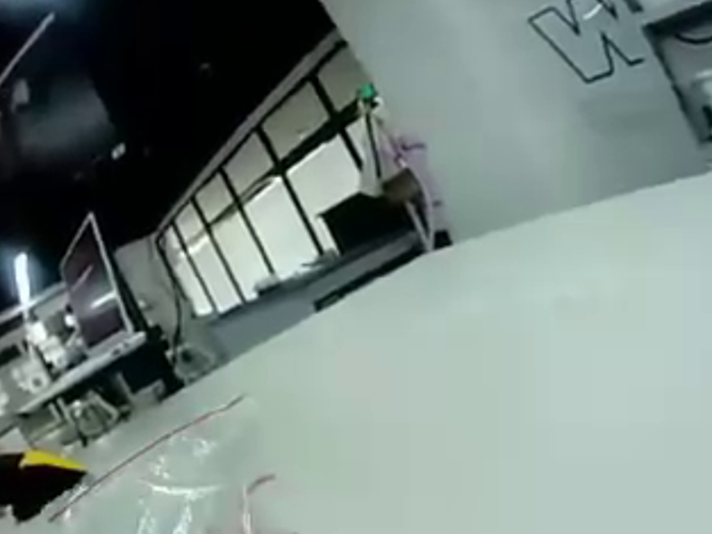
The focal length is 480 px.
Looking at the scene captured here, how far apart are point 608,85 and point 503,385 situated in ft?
7.468

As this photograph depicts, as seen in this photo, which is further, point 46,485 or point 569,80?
point 569,80

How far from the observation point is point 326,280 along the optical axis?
2625mm

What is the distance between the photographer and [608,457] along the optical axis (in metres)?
0.179

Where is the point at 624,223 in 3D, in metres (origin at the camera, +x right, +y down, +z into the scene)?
(0.401, -0.083, 0.637)

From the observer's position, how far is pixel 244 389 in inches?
25.03

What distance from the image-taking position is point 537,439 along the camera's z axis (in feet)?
0.723

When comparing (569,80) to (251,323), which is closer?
(569,80)

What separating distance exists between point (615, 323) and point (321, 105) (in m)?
4.029

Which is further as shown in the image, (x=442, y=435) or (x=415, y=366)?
(x=415, y=366)

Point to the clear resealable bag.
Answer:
[194,501]

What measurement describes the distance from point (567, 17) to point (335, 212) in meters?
2.503

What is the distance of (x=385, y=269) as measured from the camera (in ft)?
9.347

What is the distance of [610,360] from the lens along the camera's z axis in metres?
0.266

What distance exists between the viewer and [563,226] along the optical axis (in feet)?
2.766

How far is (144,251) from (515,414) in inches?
235.99

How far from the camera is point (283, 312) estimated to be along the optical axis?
8.847 ft

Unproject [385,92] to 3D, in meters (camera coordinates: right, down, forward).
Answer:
(0.220, -1.095, 2.865)
